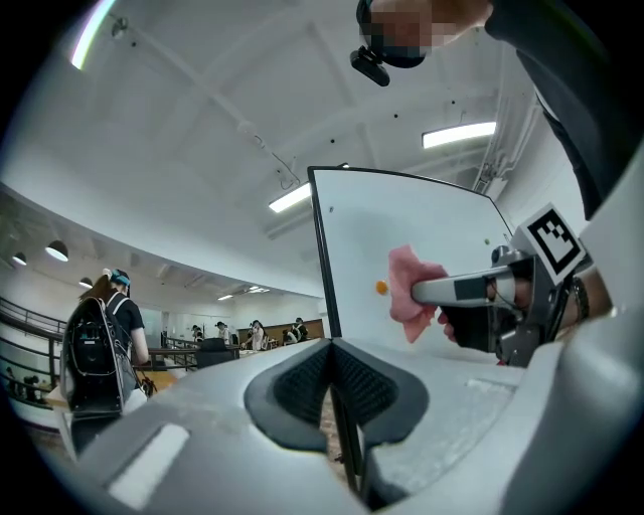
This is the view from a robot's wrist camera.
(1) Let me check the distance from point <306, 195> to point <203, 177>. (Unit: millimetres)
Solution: about 1871 mm
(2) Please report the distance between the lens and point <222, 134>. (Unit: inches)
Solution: about 58.2 in
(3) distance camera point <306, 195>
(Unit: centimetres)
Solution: about 180.2 cm
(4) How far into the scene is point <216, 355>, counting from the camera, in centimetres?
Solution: about 146.0 cm
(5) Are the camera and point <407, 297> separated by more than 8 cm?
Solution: yes
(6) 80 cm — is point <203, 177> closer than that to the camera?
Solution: no
